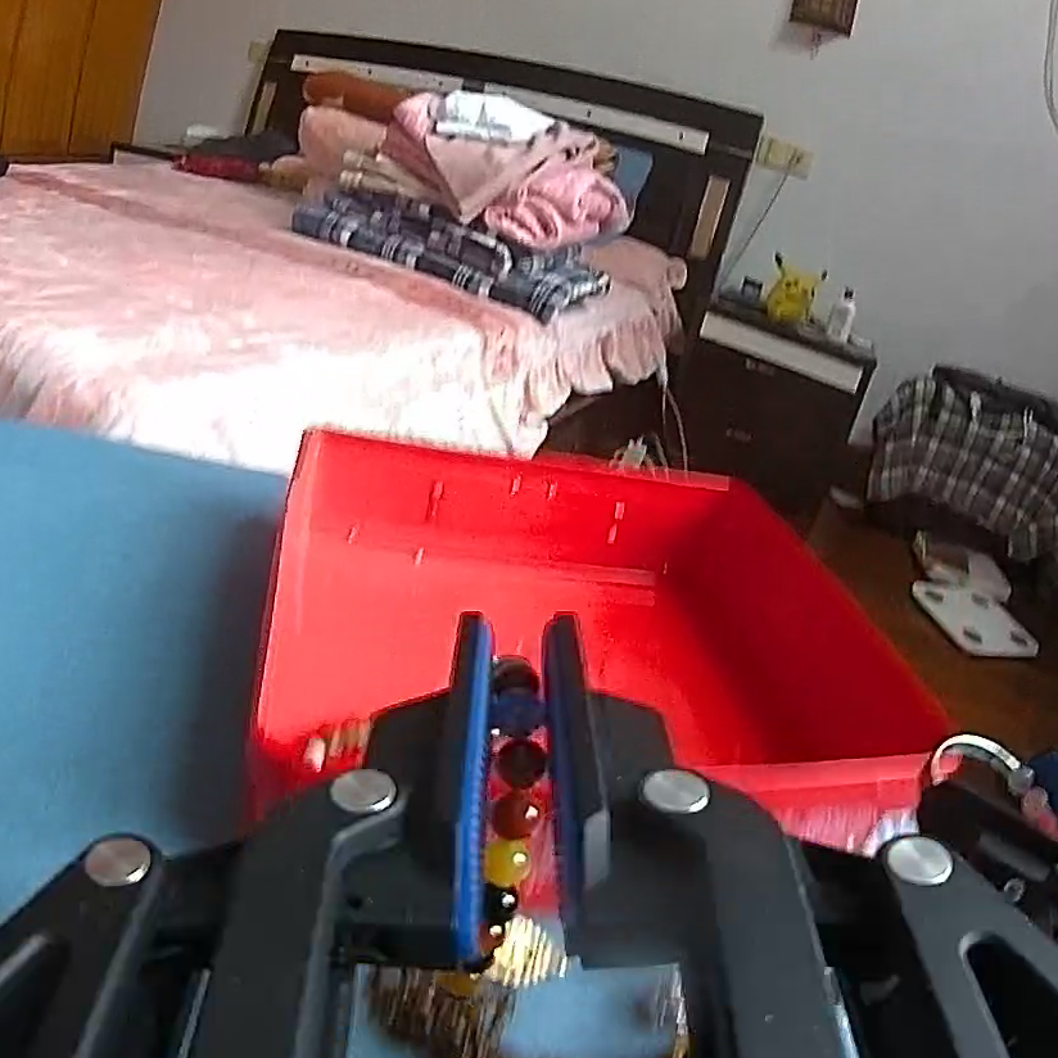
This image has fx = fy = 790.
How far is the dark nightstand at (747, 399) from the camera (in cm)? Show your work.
Real span: about 47.9 cm
Edge pixels: (682, 374), (847, 439)
Span in the image = sqrt((847 - 682)^2 + (439 - 374)^2) = 177 px
Distance from the camera = focal length * real span / span in the image = 790 * 47.9 / 177 = 213.8 cm
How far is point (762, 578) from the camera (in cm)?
39.8
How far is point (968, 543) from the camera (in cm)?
200.6
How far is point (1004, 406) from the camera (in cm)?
191.1
